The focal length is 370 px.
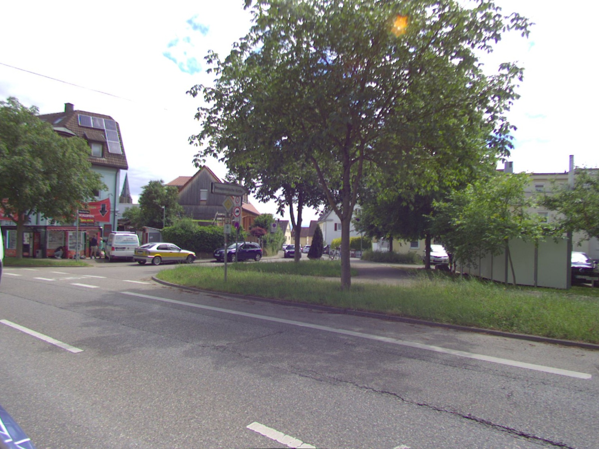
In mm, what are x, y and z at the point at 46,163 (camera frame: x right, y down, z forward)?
(-14281, -3350, 20632)

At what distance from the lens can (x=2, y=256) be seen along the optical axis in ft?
35.6

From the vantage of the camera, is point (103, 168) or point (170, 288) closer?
point (170, 288)

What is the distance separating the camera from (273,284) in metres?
11.6

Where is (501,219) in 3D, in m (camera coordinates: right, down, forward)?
(7.43, -0.18, 14.01)

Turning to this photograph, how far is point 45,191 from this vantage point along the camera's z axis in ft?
64.4

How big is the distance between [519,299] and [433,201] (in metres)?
9.12

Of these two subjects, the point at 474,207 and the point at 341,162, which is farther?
the point at 474,207

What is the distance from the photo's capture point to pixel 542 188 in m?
15.3

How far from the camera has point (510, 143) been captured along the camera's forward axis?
8.52 meters

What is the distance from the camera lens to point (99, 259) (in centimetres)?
2736

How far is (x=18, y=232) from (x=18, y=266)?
25.3 ft

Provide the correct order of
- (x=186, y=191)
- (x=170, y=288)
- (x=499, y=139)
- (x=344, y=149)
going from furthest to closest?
(x=186, y=191), (x=170, y=288), (x=344, y=149), (x=499, y=139)

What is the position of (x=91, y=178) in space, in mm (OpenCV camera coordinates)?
(-13864, -2992, 24371)

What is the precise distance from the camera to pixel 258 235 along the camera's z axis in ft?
123

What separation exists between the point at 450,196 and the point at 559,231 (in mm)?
4576

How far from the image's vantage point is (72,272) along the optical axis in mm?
18600

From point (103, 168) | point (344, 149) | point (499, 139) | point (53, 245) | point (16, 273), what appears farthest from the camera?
point (103, 168)

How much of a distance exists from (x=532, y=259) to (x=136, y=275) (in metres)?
16.4

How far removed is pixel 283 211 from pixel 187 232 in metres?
12.6

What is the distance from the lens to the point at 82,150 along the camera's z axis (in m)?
24.4

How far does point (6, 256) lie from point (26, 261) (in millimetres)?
13826

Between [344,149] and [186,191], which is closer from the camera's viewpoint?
[344,149]
